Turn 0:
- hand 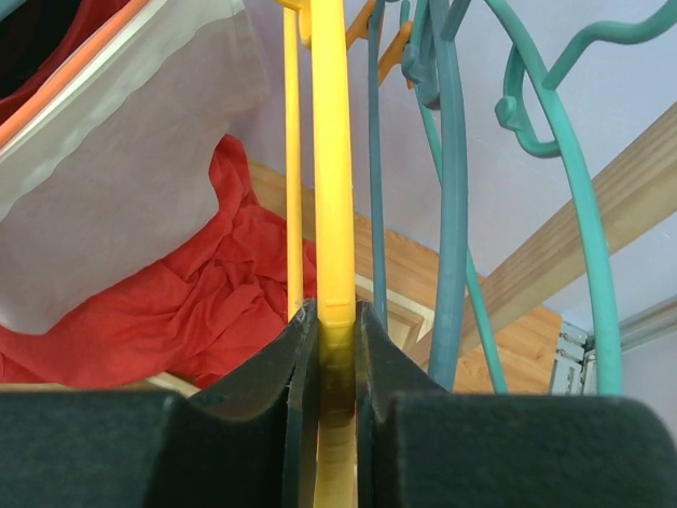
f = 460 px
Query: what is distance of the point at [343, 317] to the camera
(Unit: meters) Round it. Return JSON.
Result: {"estimate_m": 0.12}
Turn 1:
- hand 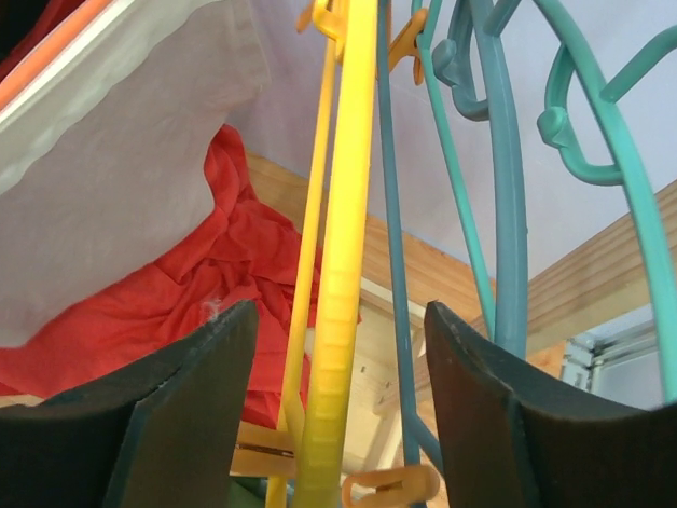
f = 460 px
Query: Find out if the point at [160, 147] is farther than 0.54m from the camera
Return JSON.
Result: {"estimate": false}
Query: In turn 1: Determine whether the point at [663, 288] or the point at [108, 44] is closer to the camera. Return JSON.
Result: {"estimate": "point at [663, 288]"}
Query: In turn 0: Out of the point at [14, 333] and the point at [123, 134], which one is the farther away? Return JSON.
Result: {"estimate": "point at [14, 333]"}
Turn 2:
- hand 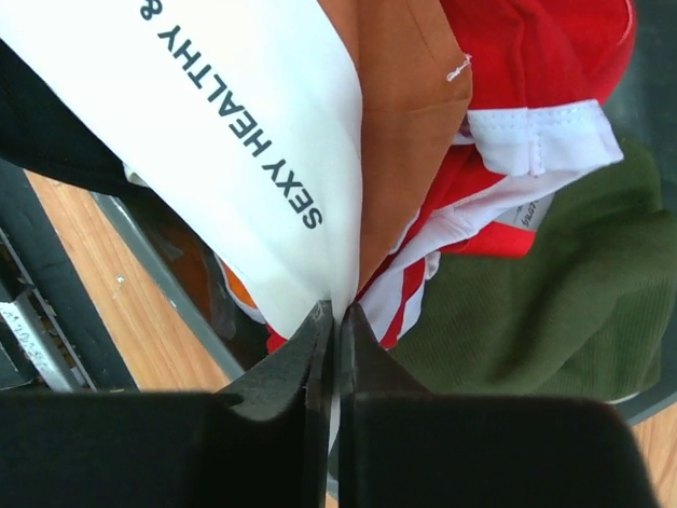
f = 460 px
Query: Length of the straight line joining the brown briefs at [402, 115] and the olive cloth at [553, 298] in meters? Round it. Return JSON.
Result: {"estimate_m": 0.14}
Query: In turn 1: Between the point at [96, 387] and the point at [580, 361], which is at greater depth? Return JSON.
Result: {"estimate": "point at [580, 361]"}
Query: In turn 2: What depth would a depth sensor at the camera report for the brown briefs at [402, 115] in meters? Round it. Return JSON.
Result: {"estimate_m": 0.13}
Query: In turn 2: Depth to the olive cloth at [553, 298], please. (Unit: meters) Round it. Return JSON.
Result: {"estimate_m": 0.22}
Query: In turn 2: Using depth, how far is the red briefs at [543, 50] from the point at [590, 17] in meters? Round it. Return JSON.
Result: {"estimate_m": 0.03}
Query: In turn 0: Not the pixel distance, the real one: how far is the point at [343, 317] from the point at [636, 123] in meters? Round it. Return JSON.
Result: {"estimate_m": 0.46}
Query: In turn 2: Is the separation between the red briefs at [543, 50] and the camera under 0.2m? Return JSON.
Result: {"estimate": true}
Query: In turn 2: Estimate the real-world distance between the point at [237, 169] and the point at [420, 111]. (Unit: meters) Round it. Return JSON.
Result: {"estimate_m": 0.06}
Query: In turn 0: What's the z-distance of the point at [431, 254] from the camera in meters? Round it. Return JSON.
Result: {"estimate_m": 0.74}
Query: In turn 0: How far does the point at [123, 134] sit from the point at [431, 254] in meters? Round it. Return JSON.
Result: {"estimate_m": 0.51}
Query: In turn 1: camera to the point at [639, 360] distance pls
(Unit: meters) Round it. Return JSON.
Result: {"estimate_m": 0.64}
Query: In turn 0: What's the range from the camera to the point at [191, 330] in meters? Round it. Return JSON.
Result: {"estimate_m": 0.56}
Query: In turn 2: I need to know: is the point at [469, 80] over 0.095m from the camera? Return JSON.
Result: {"estimate": true}
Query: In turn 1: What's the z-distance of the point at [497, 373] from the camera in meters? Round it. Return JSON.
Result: {"estimate_m": 0.09}
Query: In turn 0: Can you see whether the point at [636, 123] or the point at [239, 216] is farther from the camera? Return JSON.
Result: {"estimate": "point at [239, 216]"}
